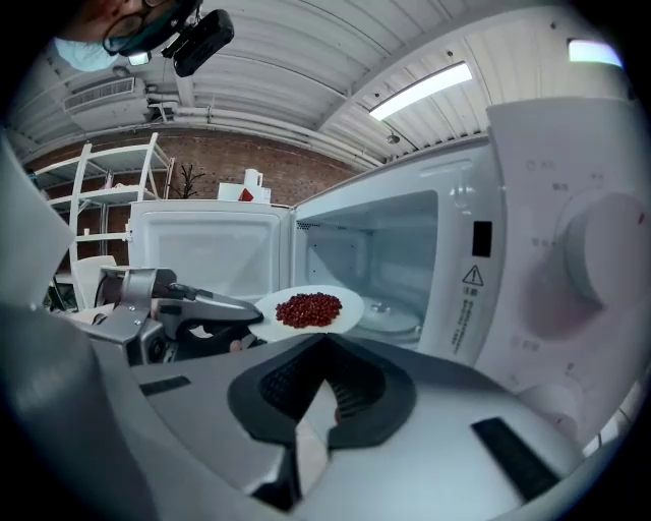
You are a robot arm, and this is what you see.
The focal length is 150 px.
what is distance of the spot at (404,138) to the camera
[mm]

About 1912mm.

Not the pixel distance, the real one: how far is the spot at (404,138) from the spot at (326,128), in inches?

About 51in.

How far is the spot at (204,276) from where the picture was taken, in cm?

About 25cm.

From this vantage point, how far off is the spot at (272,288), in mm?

About 299mm.

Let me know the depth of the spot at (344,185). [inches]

About 7in.

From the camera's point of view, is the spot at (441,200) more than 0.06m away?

Yes.

